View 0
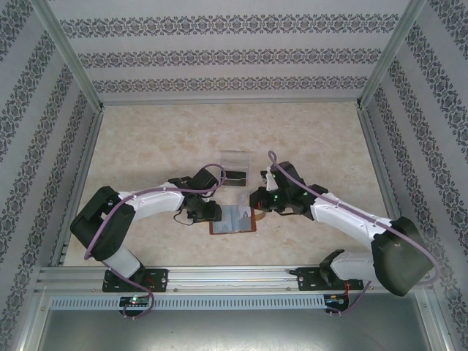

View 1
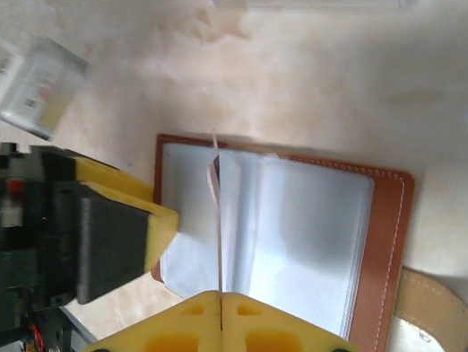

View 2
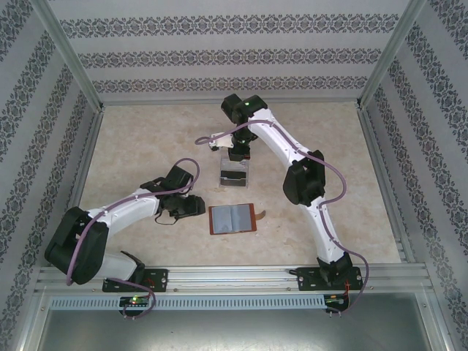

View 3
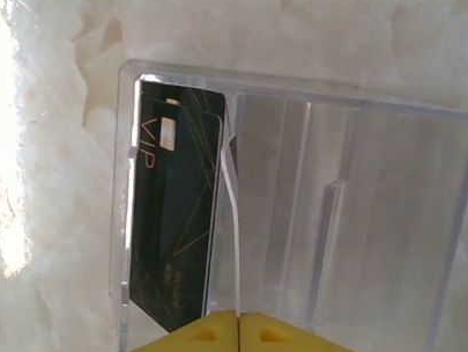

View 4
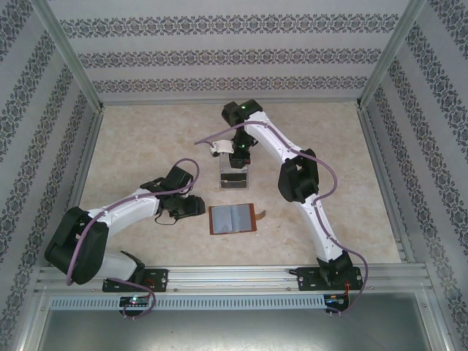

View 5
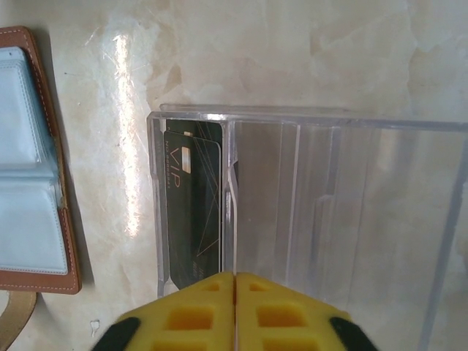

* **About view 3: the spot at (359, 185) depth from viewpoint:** 0.191 m.
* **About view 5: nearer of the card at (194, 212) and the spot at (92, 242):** The card at (194, 212).
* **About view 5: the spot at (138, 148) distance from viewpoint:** 0.160 m.
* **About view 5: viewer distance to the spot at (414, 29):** 0.123 m.
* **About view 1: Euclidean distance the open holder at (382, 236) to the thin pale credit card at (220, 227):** 0.084 m.
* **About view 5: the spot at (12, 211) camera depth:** 0.174 m.
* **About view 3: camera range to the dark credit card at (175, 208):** 0.155 m.
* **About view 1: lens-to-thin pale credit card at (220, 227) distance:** 0.196 m.
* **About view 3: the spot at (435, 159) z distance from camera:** 0.186 m.
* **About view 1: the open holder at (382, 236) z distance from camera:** 0.149 m.
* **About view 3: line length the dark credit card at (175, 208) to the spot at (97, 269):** 0.073 m.
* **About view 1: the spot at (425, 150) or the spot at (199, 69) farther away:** The spot at (199, 69).
